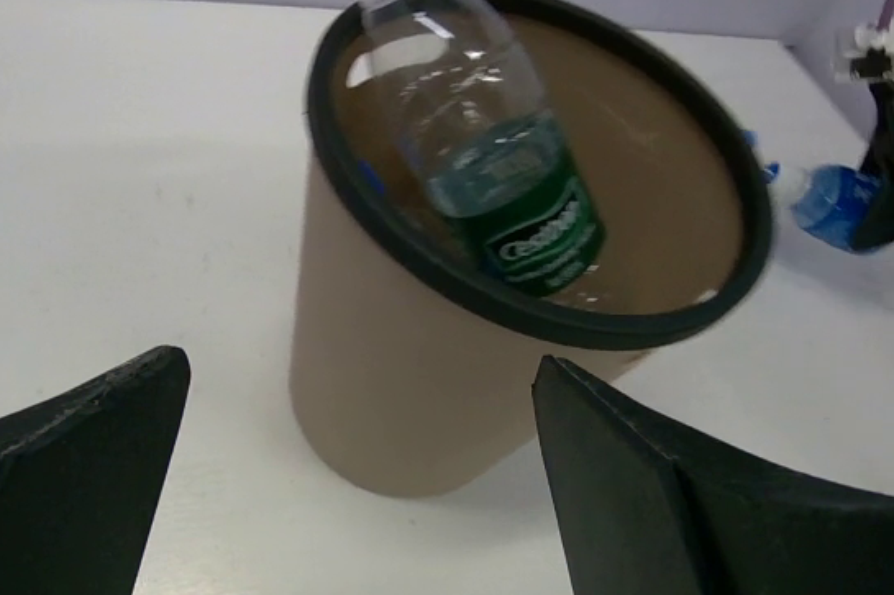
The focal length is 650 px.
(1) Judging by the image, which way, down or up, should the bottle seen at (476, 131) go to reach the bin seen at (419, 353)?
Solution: down
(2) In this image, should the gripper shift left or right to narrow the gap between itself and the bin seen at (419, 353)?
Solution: right
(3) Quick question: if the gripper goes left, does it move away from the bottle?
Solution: yes
